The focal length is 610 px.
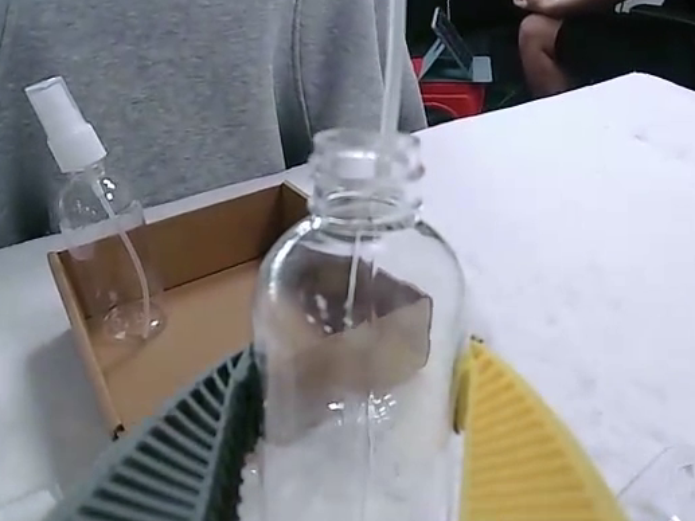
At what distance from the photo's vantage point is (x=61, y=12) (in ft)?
1.461

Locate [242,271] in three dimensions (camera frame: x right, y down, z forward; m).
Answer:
(-0.078, 0.009, 0.449)

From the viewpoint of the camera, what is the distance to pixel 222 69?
0.520 m

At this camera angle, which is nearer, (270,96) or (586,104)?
(270,96)

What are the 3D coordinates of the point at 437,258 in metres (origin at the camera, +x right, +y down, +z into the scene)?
(0.017, 0.000, 0.113)

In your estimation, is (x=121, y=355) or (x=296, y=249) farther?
(x=121, y=355)

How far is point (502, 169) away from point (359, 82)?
0.538 feet

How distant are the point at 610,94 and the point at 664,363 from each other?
467mm

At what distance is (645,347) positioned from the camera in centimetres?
36.4

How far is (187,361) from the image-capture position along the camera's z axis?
37.5 centimetres

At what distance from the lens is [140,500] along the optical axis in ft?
0.271

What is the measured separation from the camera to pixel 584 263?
44.0 centimetres

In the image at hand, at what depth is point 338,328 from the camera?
0.108m

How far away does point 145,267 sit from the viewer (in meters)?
0.382

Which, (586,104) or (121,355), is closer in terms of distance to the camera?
(121,355)

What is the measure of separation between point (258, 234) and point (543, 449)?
0.375 metres

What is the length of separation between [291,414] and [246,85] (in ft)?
1.547
